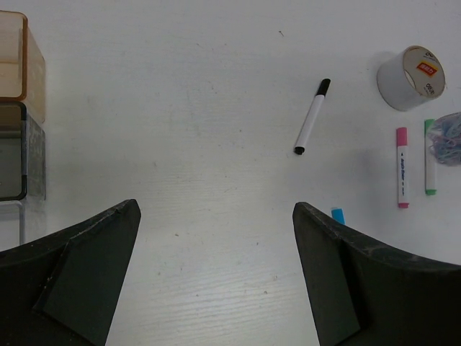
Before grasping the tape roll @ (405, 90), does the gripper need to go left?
No.

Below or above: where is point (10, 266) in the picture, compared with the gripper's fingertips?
Point (10, 266) appears below the gripper's fingertips in the picture.

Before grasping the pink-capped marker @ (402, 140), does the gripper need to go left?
No.

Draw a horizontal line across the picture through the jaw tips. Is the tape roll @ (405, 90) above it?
Yes.

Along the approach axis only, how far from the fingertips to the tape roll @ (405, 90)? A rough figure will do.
The tape roll @ (405, 90) is 27 cm ahead.

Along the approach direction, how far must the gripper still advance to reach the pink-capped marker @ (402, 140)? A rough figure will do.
That'd be 23 cm.

